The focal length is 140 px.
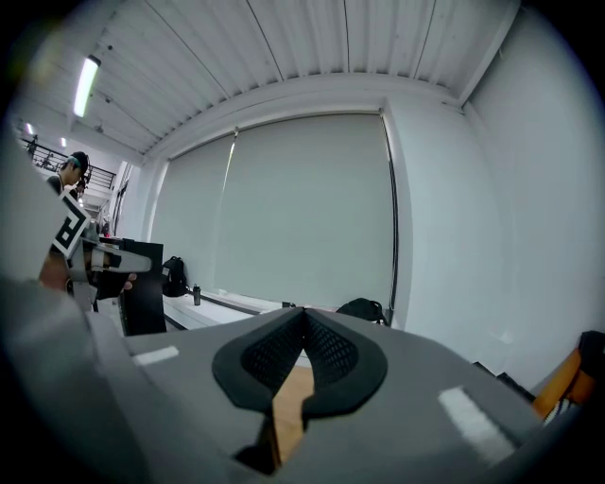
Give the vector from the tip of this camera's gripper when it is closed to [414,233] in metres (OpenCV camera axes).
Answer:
(0.717, -0.096, 0.699)

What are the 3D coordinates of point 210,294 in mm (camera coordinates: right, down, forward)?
(-1167, 671, 1496)

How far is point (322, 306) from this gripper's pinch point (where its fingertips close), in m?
1.128

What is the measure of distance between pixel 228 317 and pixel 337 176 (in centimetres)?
166.1

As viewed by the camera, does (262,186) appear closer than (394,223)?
No

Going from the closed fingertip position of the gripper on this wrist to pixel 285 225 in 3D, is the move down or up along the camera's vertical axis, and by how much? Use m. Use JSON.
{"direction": "up", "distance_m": 0.176}

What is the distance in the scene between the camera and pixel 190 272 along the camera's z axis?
1486 millimetres

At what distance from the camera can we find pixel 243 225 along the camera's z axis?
1.319m

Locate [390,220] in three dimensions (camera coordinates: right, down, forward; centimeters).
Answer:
(68.8, -15.3, 105.6)

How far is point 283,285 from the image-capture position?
1189 millimetres

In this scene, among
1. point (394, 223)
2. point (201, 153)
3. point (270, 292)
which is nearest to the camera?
point (394, 223)

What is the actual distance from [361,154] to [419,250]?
94.7cm

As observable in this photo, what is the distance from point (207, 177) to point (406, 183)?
83.35 inches

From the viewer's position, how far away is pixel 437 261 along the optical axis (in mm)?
750

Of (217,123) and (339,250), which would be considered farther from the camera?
(217,123)

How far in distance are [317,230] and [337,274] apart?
1.303ft

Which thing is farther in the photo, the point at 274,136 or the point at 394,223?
the point at 274,136

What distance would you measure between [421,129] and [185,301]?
9.694ft

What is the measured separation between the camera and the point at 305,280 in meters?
1.155

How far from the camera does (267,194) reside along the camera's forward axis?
1.291m

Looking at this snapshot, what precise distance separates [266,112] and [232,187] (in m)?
0.961

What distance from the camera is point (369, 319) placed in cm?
78.6

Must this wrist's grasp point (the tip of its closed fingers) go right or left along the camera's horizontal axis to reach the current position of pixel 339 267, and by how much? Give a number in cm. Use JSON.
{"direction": "right", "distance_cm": 27.6}

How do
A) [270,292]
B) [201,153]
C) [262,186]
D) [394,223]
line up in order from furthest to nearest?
[201,153] > [262,186] > [270,292] > [394,223]

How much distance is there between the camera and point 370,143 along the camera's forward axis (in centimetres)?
113.2

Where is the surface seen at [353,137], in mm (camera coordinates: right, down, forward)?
(452, -982, 1168)

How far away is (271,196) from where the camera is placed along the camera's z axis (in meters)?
1.279
